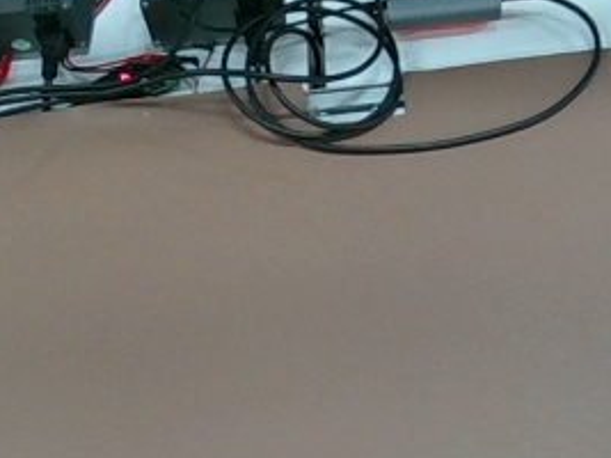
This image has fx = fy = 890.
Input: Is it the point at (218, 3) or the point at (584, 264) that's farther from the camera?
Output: the point at (218, 3)
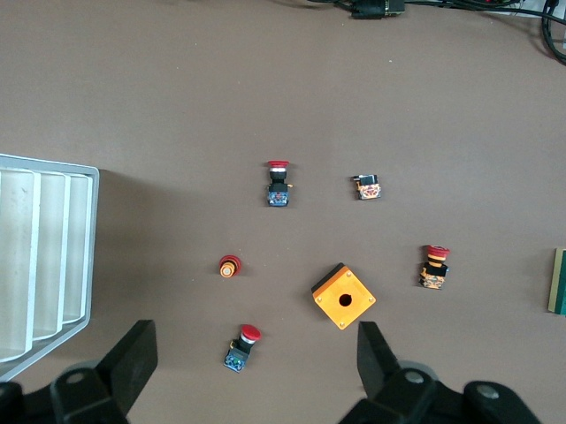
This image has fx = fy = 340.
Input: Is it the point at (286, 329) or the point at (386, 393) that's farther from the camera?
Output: the point at (286, 329)
